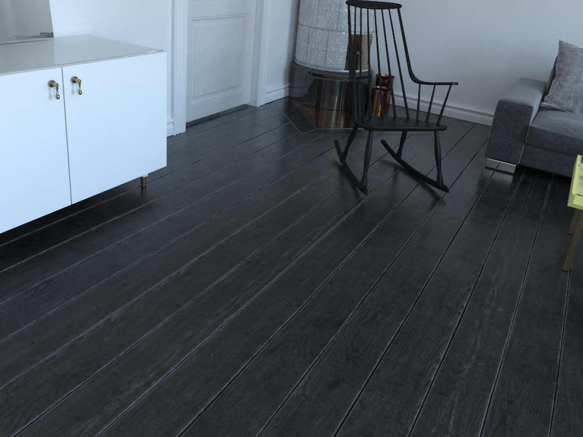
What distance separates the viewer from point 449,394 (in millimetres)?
1677

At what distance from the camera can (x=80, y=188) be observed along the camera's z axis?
229 centimetres

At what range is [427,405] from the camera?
64.2 inches

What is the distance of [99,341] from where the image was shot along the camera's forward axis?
5.69 ft

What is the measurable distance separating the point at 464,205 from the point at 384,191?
456mm

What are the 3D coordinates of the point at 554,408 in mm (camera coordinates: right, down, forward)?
(807, 578, 1666)

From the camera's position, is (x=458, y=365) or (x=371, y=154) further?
(x=371, y=154)

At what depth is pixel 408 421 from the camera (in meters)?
1.57

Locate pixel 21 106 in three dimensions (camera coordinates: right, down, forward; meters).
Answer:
(-1.02, -0.42, 1.91)

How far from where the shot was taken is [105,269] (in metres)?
2.09

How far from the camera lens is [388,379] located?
171 cm

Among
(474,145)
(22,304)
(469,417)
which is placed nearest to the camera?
(469,417)

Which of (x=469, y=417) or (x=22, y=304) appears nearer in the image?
(x=469, y=417)

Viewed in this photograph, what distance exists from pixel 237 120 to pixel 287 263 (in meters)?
2.00

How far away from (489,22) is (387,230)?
259 centimetres

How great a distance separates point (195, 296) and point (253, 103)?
2.70m

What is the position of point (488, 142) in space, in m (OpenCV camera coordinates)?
(1.32, -0.51, 3.43)

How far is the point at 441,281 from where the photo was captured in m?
2.23

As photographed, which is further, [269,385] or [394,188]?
[394,188]

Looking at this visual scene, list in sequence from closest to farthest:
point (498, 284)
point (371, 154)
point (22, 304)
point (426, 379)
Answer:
1. point (426, 379)
2. point (22, 304)
3. point (498, 284)
4. point (371, 154)

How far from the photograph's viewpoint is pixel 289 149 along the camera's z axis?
350 centimetres

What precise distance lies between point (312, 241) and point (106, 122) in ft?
3.56

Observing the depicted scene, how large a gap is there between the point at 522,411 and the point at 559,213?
5.46 ft
